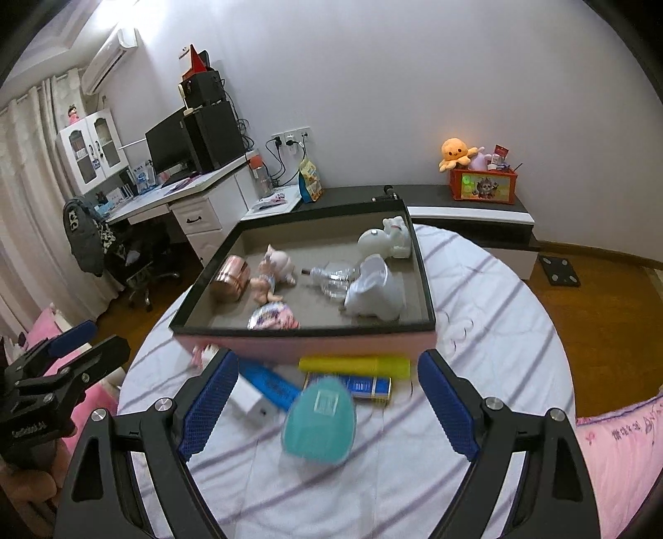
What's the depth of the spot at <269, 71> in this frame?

100.1 centimeters.

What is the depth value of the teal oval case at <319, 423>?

16.3 centimeters.

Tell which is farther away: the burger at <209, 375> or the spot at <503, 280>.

No burger in view.

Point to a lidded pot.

Not in this picture.

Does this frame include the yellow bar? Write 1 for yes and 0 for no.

1

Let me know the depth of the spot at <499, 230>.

91.9 centimeters.

